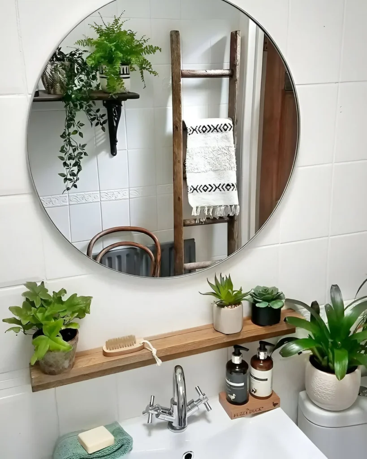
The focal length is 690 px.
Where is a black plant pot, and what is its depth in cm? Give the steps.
Location: (265, 316)
Edge pixels: (251, 313), (279, 318)
Span in the image = √((279 - 251)² + (318 - 313)²) = 28 px
Physical span ≈ 8.2 cm
Depth = focal length · physical span / span in the image = 690 · 8.2 / 28 = 202.1 cm
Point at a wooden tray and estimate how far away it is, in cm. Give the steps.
Location: (249, 405)
Edge pixels: (223, 407), (279, 403)
Span in the image = √((279 - 223)² + (407 - 403)²) = 56 px
Physical span ≈ 15.8 cm
Depth = focal length · physical span / span in the image = 690 · 15.8 / 56 = 194.7 cm
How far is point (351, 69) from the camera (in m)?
1.928
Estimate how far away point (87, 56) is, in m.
1.670
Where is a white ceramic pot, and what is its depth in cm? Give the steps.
Location: (331, 388)
Edge pixels: (305, 382), (358, 395)
Span in the image = √((358 - 305)² + (395 - 382)²) = 55 px
Physical span ≈ 15.1 cm
Depth = focal length · physical span / span in the image = 690 · 15.1 / 55 = 189.4 cm
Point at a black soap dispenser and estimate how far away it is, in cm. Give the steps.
Location: (237, 378)
Edge pixels: (236, 404), (237, 344)
Span in the image = √((237 - 236)² + (404 - 344)²) = 60 px
Physical span ≈ 16.6 cm
Depth = focal length · physical span / span in the image = 690 · 16.6 / 60 = 190.9 cm
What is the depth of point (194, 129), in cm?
179.2
